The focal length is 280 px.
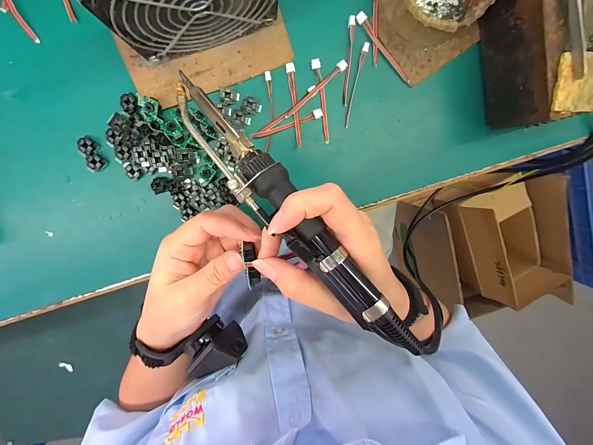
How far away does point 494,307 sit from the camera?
78.5 centimetres

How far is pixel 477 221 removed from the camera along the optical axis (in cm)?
68.7

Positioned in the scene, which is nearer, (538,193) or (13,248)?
(13,248)

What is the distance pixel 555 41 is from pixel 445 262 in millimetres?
615

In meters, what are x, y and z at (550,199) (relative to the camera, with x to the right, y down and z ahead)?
(0.661, -0.059, 0.722)

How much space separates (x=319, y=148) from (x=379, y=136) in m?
0.06

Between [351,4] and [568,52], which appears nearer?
[568,52]

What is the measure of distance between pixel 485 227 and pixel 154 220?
72.0 cm

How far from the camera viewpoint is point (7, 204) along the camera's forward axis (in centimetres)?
27.0

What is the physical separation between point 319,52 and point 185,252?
21.7 centimetres

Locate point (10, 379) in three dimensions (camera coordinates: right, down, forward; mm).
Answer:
(-630, 345, 610)

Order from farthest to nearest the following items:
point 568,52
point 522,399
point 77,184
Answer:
point 77,184, point 522,399, point 568,52

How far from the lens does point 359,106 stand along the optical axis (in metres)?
0.27

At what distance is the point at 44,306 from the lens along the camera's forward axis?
0.962 ft

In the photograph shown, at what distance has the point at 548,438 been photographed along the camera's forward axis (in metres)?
0.22

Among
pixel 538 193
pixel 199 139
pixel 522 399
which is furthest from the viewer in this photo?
pixel 538 193

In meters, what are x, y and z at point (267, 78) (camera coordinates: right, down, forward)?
(-0.027, -0.134, 0.258)

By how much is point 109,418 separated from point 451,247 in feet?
2.42

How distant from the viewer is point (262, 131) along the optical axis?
0.27 metres

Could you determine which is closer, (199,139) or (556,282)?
(199,139)

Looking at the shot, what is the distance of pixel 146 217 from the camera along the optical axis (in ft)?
0.93

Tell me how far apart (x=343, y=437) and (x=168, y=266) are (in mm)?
172

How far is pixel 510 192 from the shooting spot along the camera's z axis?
31.54 inches
